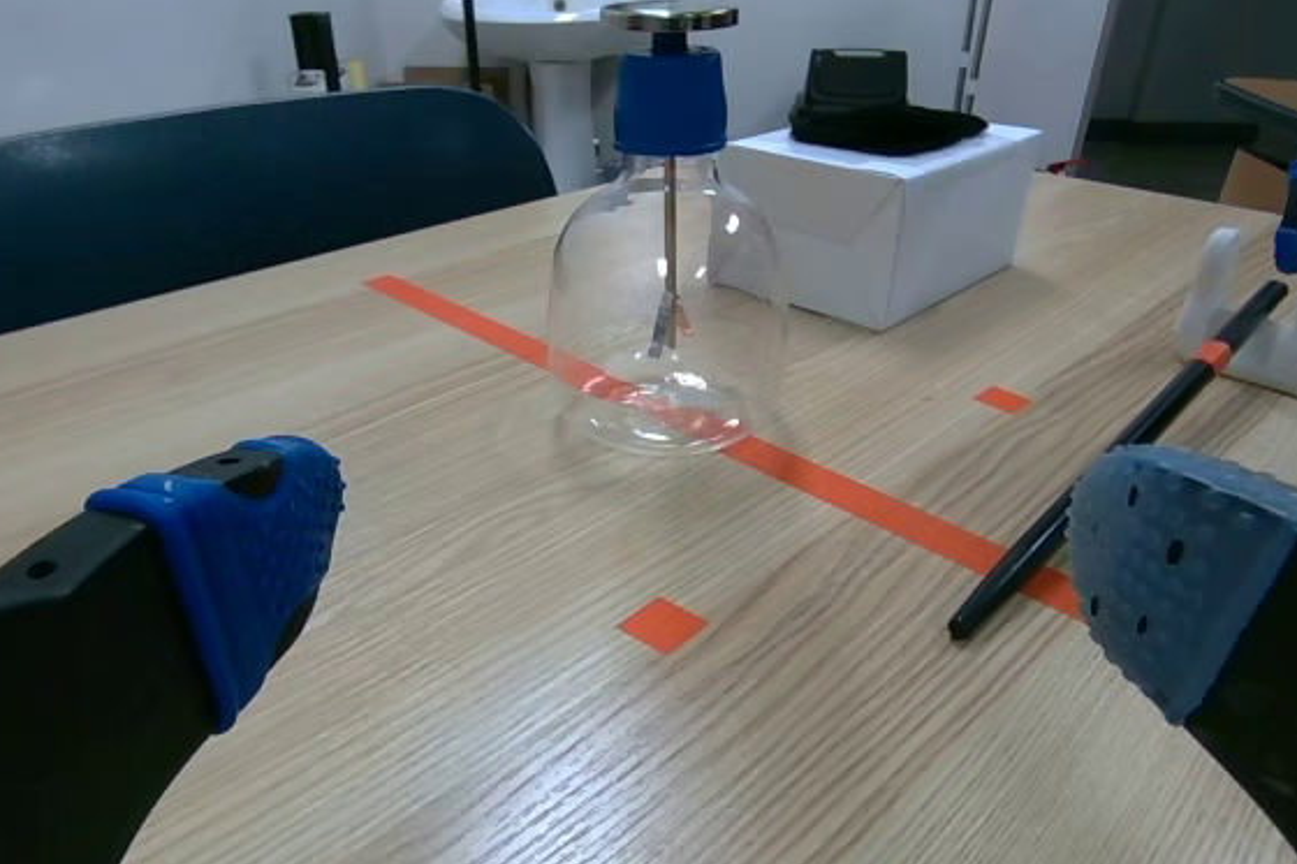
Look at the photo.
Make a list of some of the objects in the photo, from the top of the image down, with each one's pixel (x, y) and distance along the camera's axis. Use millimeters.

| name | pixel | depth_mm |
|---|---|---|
| black device | [311, 33] | 1455 |
| cardboard box | [494, 79] | 1984 |
| black cloth | [897, 130] | 477 |
| white box | [867, 239] | 440 |
| clear glass bottle | [668, 304] | 320 |
| black device | [1048, 533] | 292 |

